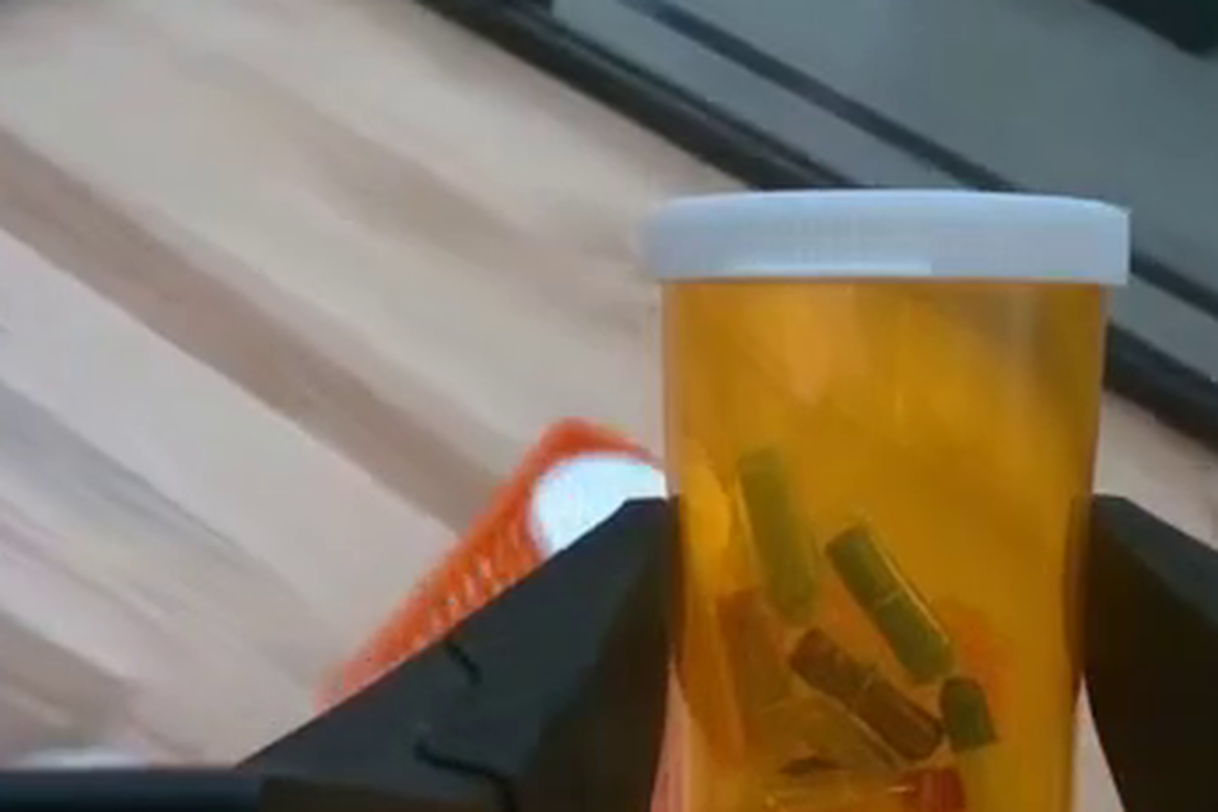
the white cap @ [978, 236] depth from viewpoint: 8.7 centimeters
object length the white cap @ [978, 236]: 3.9 centimeters
